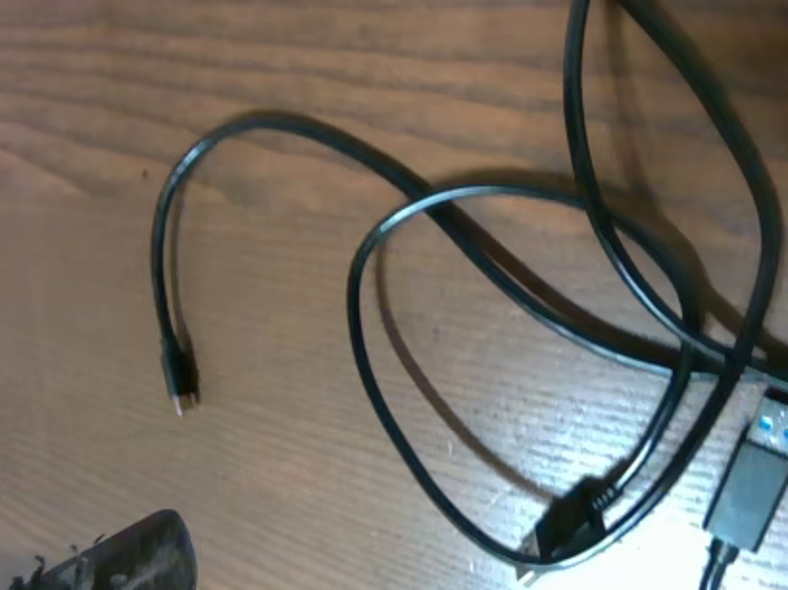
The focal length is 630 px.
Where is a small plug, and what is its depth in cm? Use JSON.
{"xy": [175, 358], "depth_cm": 24.7}
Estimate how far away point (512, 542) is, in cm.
19.8
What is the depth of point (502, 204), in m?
0.18
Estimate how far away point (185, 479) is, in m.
0.26
